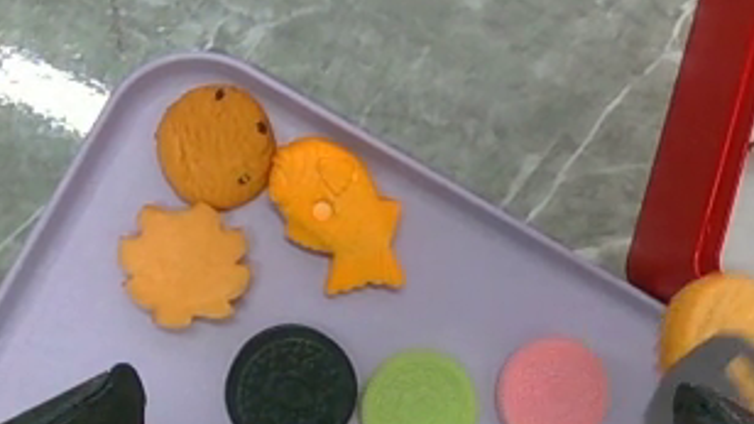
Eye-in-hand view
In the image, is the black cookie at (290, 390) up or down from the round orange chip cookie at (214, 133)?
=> Down.
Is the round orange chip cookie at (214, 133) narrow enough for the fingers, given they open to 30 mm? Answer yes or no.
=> No.
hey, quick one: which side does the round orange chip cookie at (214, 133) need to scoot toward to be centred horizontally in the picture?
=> Right.
